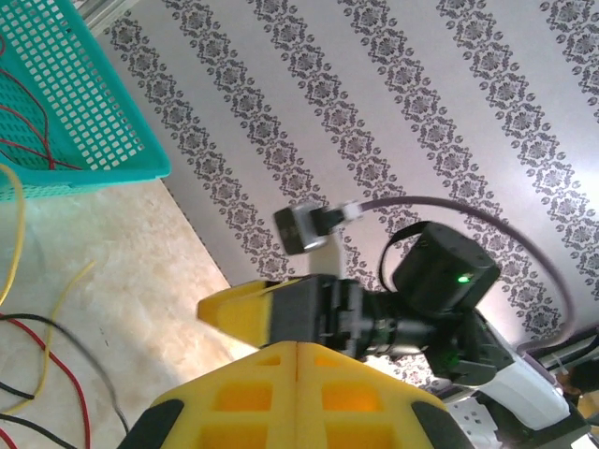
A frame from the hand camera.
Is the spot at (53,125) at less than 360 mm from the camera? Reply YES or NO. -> NO
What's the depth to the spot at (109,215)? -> About 501 mm from the camera.
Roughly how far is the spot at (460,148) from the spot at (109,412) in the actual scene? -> My estimate is 661 mm.
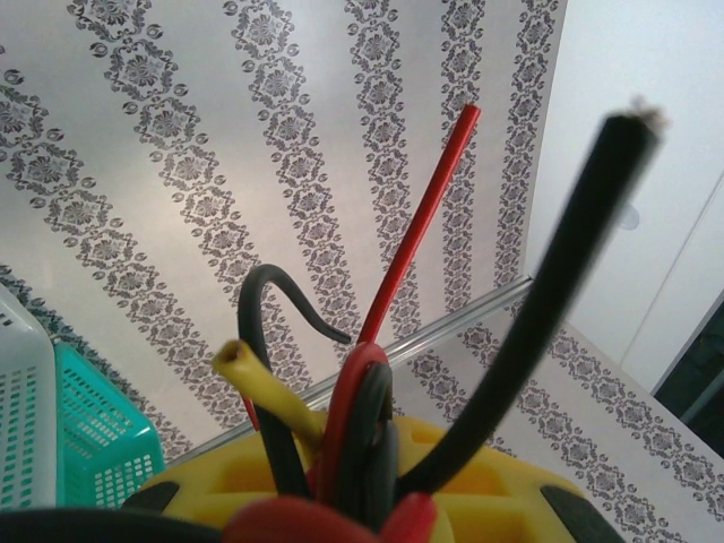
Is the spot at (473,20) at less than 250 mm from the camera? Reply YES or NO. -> NO
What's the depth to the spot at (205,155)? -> About 537 mm from the camera.
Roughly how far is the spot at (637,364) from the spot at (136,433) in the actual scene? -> My estimate is 2511 mm.
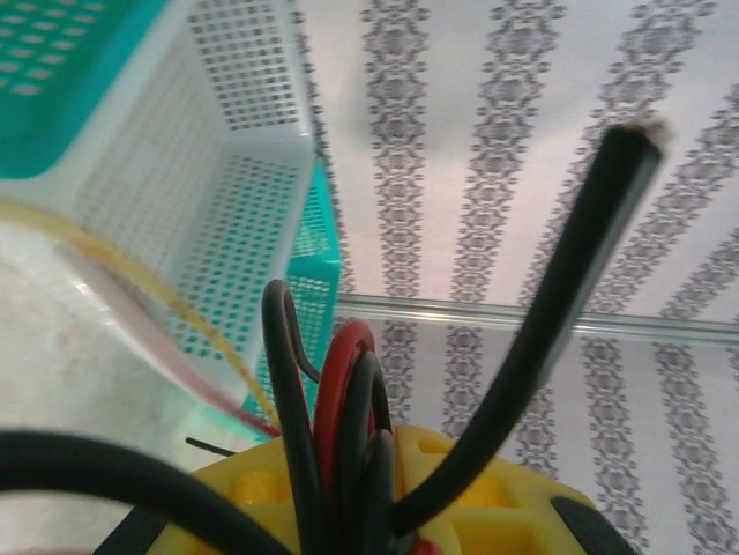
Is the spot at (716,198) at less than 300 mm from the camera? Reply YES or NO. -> NO
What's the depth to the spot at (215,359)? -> About 402 mm from the camera.
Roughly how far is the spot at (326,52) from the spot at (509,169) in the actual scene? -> My estimate is 291 mm.
